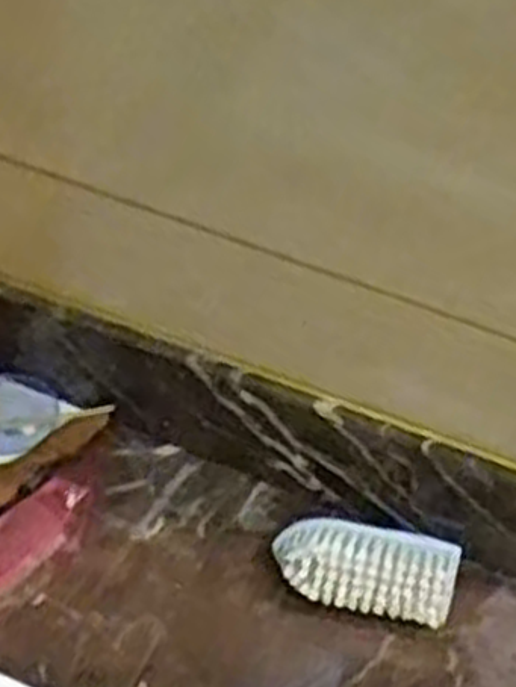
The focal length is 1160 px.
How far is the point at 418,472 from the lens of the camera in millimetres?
848

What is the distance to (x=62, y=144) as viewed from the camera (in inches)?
31.50

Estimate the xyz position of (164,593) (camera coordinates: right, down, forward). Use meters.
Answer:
(-0.067, 0.179, 0.853)

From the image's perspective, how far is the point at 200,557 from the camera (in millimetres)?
876

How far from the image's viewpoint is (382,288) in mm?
764

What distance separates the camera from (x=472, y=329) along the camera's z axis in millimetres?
756

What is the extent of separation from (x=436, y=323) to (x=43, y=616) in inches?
13.53

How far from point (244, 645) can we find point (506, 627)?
0.189 m

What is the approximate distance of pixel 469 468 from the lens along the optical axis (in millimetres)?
827

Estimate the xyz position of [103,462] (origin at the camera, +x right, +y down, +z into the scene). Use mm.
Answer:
(-121, 92, 929)

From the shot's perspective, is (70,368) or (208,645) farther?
(70,368)

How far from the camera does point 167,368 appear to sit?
2.901 feet

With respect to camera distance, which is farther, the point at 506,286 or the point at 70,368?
the point at 70,368

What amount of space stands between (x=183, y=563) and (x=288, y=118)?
1.123 ft

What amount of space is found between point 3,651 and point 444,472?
0.328m

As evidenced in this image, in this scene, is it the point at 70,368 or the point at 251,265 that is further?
the point at 70,368

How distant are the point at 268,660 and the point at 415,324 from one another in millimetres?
255

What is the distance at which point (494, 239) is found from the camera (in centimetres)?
72.3

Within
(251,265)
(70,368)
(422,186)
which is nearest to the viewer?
(422,186)

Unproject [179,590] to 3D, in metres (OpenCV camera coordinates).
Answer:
(-0.056, 0.177, 0.854)

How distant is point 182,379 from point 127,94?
0.229 m

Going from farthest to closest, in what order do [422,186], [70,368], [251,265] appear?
[70,368] > [251,265] > [422,186]

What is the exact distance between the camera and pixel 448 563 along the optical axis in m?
0.830
